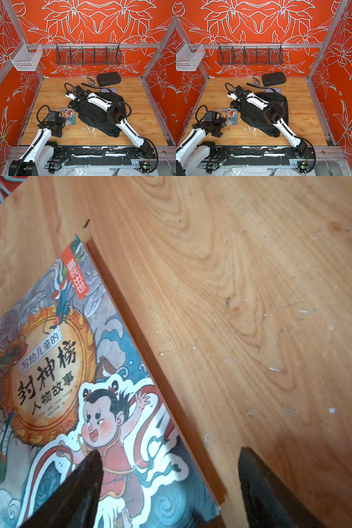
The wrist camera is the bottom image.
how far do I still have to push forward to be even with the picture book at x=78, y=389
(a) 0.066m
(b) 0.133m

a

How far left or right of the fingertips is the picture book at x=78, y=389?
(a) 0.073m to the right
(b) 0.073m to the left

b

